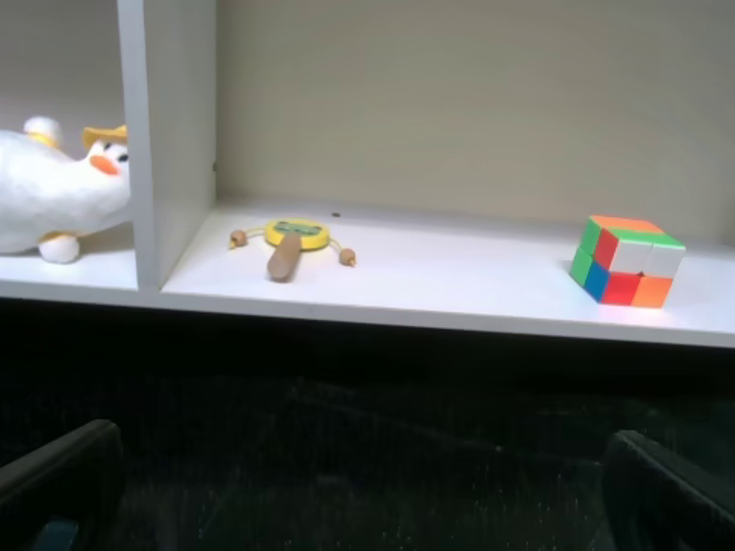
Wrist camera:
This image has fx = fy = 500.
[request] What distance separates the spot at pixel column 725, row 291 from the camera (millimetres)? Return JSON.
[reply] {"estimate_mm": 412}
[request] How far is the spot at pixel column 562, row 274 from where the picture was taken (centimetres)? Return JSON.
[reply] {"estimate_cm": 39.5}
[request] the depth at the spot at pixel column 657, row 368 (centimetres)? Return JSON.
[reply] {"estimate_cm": 46.2}
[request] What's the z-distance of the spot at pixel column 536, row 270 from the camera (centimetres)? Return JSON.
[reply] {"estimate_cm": 39.5}
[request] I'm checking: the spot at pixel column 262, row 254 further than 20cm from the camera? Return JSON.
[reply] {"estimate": true}
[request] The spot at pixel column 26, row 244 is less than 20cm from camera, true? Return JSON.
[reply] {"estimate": false}
